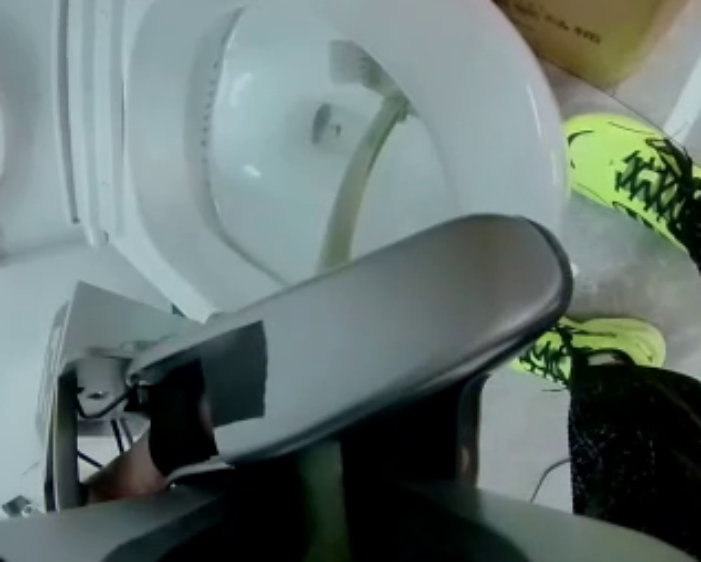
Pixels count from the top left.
> Which one's further back, the spot at pixel [352, 138] or the spot at pixel [359, 408]? Use a full sentence.
Ranking the spot at pixel [352, 138] and the spot at pixel [359, 408] by depth, the farther comes out as the spot at pixel [352, 138].
> the depth at the spot at pixel [511, 107]? A rough figure will do. Use a full sentence.
The camera is separated from the spot at pixel [511, 107] by 13 cm.
> Is the spot at pixel [93, 525] out past 10 cm from the camera?
no
> Let me check the distance from the spot at pixel [129, 220] to the spot at pixel [352, 138]. A rough figure will do. Use a full sentence.
A straight line from the spot at pixel [129, 220] to the spot at pixel [352, 138] would be 36 cm long.
